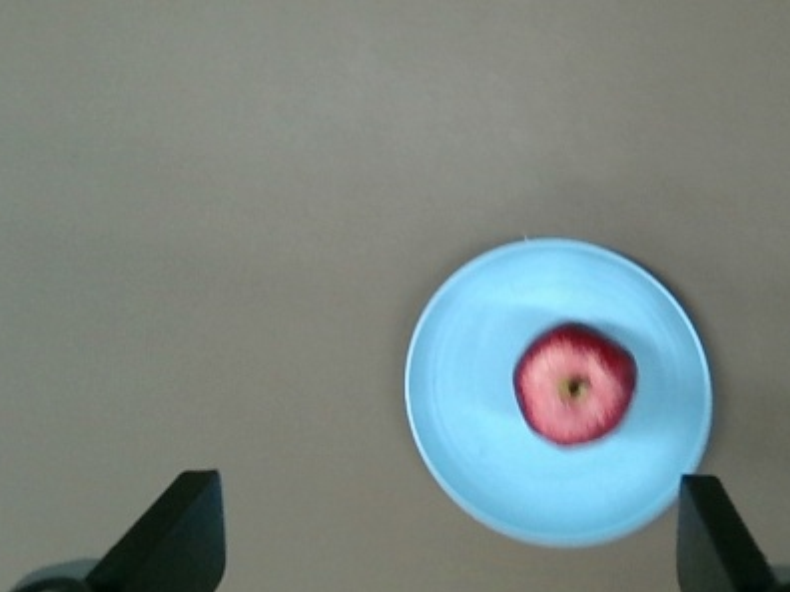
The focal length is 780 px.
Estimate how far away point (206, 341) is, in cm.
57.2
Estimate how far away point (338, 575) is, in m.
0.56
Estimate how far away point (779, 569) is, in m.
0.50
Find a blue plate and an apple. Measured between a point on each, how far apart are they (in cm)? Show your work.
Blue plate: pixel (543, 493), depth ≈ 52.1 cm
Apple: pixel (575, 377), depth ≈ 44.4 cm
Difference across the image ≈ 9.4 cm
Depth difference = 52.1 − 44.4 = 7.7 cm
Straight-line distance = √(difference across the image² + depth difference²) = √(9.4² + 7.7²) = 12.2 cm
